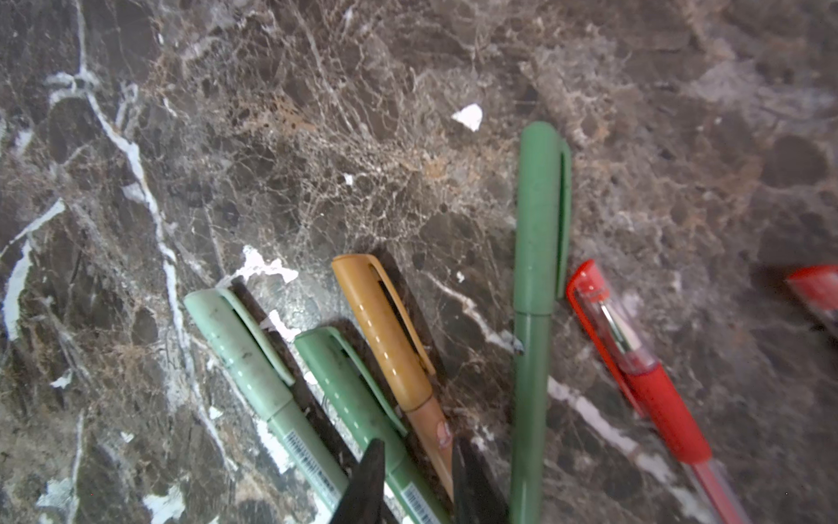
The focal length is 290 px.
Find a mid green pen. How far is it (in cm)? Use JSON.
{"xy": [358, 408], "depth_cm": 10.9}
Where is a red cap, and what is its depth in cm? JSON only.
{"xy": [594, 295], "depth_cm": 9.6}
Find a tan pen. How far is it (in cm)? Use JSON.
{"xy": [427, 416], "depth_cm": 10.4}
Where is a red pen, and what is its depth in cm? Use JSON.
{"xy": [653, 390], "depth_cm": 9.2}
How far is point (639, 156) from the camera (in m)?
0.10
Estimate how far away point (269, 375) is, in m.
0.12
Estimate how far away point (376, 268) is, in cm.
11.2
